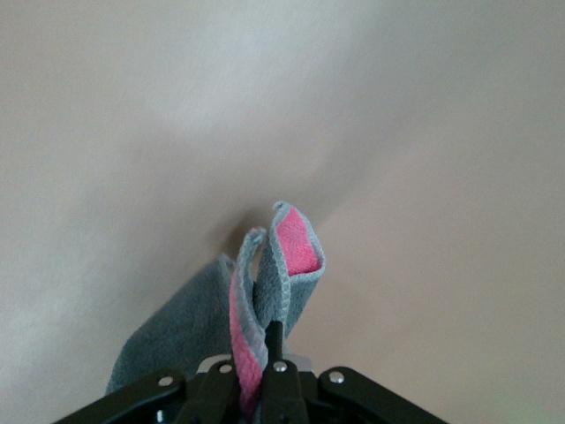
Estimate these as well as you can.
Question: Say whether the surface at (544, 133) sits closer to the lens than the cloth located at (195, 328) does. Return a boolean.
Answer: False

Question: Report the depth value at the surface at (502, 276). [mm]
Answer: Approx. 330 millimeters.

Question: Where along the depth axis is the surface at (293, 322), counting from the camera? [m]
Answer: Approx. 0.185 meters.

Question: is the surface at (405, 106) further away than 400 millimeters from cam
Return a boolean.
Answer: False

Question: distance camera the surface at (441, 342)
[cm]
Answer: Approx. 33.6 centimeters.

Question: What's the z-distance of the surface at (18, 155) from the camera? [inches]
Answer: Approx. 9.3 inches.

